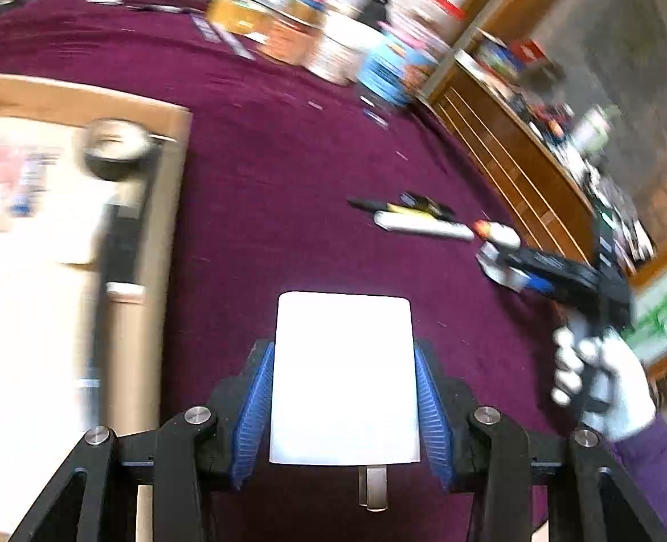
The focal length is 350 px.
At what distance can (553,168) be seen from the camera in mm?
901

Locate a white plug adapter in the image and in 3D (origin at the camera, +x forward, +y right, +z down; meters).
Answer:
(344, 388), at (0.101, 0.003, 0.035)

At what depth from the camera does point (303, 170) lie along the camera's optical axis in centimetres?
33.3

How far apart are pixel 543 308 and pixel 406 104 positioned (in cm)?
42.2

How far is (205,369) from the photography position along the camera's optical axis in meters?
0.18

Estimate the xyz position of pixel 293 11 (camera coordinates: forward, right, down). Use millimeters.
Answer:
(409, -60, -379)

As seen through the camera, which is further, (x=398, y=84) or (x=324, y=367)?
(x=398, y=84)

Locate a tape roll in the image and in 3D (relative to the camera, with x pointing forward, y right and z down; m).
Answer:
(116, 151), at (0.213, -0.162, -0.087)

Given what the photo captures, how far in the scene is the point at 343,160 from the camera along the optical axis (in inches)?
15.09

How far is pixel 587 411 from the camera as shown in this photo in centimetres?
23.6

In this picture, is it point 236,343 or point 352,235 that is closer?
point 236,343

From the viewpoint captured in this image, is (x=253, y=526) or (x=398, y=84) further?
(x=398, y=84)

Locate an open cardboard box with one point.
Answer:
(170,217)

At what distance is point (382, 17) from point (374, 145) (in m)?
1.37

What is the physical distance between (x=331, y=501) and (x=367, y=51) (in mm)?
586

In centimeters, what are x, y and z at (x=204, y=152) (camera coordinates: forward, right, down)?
(27.7, -11.3, -10.2)

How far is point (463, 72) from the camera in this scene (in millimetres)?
1271

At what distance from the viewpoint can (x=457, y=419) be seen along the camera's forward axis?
0.08m

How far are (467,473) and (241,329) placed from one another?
0.17 metres

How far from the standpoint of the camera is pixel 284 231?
10.67 inches
